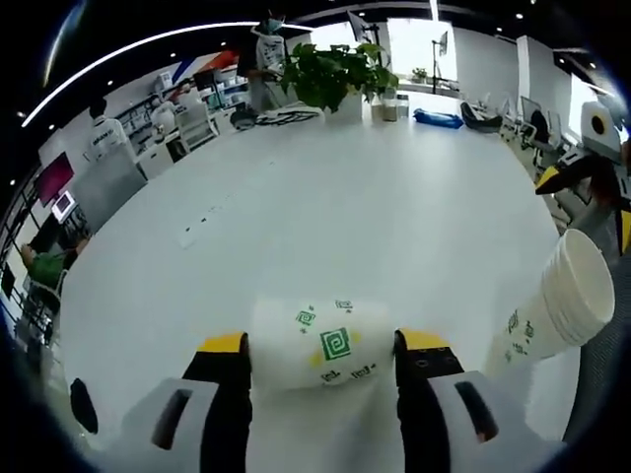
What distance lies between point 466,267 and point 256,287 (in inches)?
9.03

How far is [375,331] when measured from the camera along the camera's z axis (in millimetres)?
107

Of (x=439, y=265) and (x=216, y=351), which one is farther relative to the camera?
(x=439, y=265)

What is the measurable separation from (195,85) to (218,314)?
13.292 feet

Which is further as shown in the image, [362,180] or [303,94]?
[303,94]

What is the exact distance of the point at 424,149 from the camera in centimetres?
40.8

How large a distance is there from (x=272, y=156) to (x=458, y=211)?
0.422m

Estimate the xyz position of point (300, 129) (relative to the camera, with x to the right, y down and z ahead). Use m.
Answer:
(-0.068, -0.356, 0.633)

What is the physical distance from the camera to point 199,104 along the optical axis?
2.014 metres

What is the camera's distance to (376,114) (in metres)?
0.629

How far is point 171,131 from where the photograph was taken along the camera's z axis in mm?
2568

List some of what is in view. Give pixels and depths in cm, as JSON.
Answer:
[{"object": "table", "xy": [325, 217], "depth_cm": 27.7}]

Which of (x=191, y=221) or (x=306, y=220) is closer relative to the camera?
(x=306, y=220)

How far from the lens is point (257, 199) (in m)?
0.336

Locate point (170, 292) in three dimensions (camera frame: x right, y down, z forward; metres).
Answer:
(-0.199, 0.074, 0.217)

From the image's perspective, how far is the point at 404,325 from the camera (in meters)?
0.159

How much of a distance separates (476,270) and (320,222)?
7.91 inches

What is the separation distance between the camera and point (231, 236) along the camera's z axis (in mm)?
279
